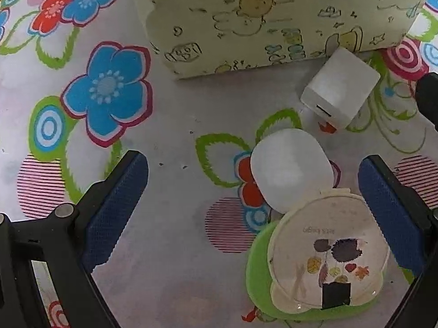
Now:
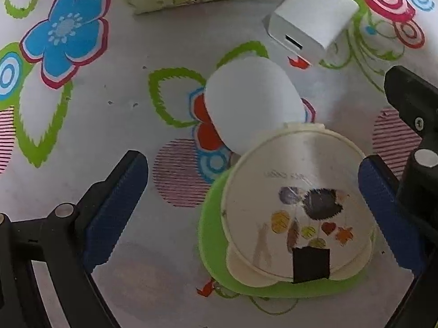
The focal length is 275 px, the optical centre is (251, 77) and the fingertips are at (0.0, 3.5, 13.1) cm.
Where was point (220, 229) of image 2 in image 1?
[267, 271]
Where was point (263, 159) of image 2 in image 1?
[302, 219]
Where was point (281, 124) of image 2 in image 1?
[316, 190]
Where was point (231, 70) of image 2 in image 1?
[272, 141]
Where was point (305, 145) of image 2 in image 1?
[334, 207]
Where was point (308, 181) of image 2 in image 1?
[336, 233]
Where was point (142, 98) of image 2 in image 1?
[191, 161]
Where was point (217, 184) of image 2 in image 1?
[261, 235]
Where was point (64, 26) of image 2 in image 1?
[106, 85]
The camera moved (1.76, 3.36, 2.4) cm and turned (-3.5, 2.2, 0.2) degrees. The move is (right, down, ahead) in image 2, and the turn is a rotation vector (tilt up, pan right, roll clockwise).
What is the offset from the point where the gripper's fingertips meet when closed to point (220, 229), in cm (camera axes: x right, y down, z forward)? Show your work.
Match in image 1: (267, 271)
Lens distortion: too large to triangulate
Depth by eye ≈ 11.7 cm
Right of the camera ≈ -1.5 cm
Down from the camera ≈ 7.3 cm
Offset = (right, down, depth) - fingertips = (-1.5, 7.3, 11.7) - (0.0, 3.5, 13.1) = (-1.5, 3.8, -1.4) cm
Would closing now pinch that exact spot? no
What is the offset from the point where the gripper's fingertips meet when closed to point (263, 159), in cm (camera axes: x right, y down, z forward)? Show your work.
Match in image 1: (302, 219)
Lens distortion: too large to triangulate
Depth by eye ≈ 11.5 cm
Right of the camera ≈ 0.5 cm
Down from the camera ≈ 3.6 cm
Offset = (right, down, depth) - fingertips = (0.5, 3.6, 11.5) - (0.0, 3.5, 13.1) = (0.5, 0.1, -1.6) cm
Would closing now pinch that exact spot? yes
